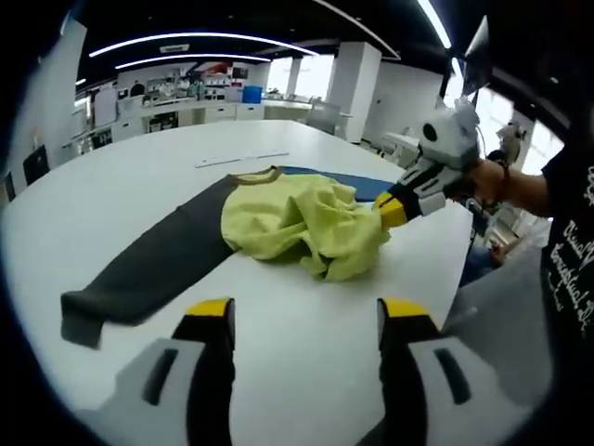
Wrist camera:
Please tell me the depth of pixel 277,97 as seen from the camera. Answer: About 4810 millimeters.
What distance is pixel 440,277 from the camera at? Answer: About 269 millimeters.
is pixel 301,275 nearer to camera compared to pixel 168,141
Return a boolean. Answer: True
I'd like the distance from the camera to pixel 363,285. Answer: About 242 millimeters.
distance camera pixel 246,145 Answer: About 626 millimeters.
